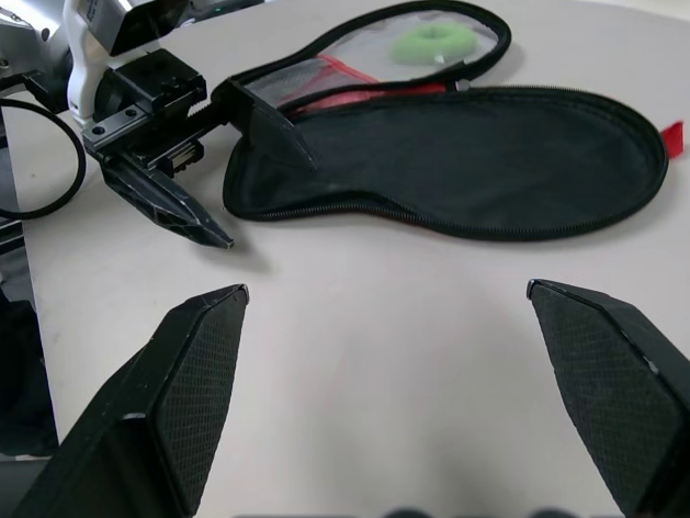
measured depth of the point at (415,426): 0.17 meters
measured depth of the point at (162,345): 0.07 meters
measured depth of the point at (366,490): 0.15 meters
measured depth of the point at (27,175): 0.34 meters
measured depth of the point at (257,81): 0.40 meters
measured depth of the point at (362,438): 0.16 meters
